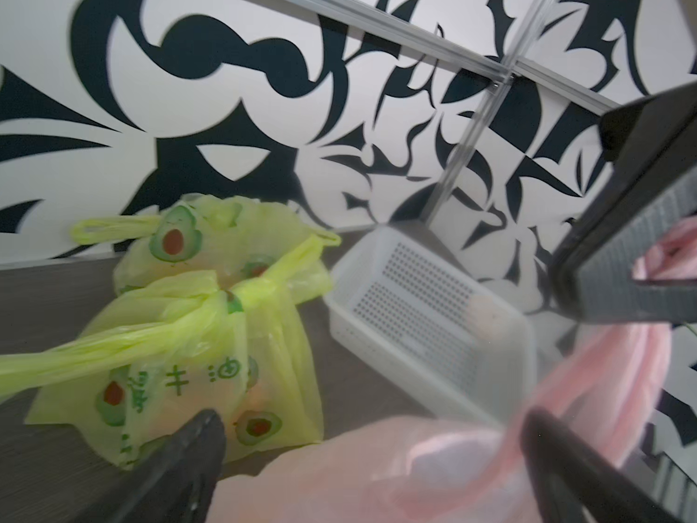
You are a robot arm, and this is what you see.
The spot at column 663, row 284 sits 0.07 m from the camera.
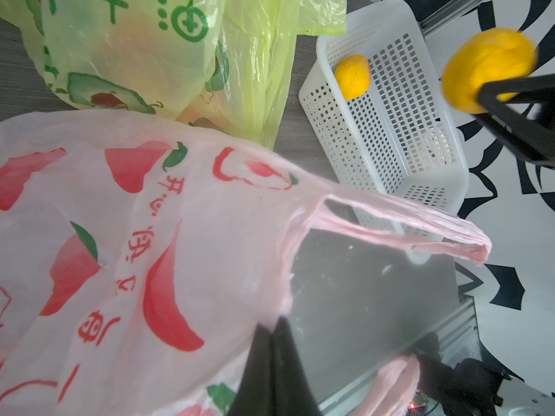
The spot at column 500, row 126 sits 0.23 m from the camera.
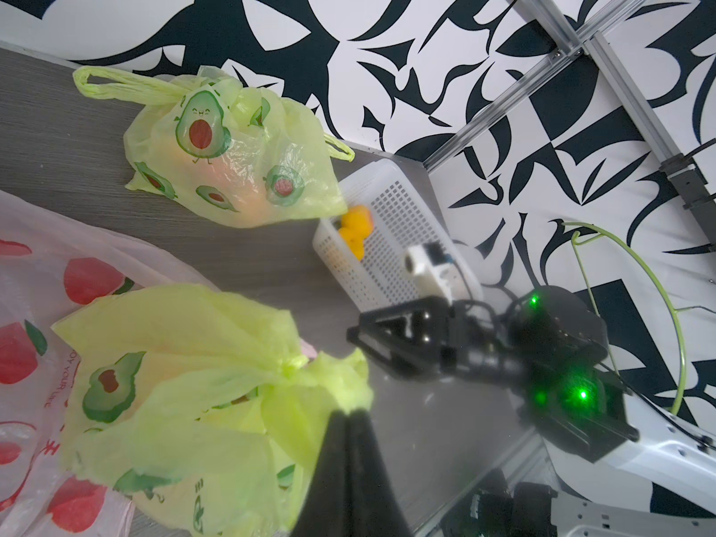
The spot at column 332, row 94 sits 0.62 m from the camera.
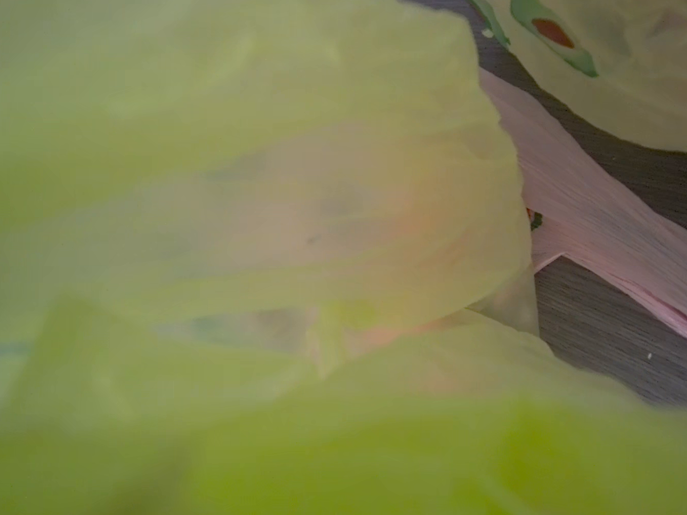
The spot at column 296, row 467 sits 0.08 m from the camera.
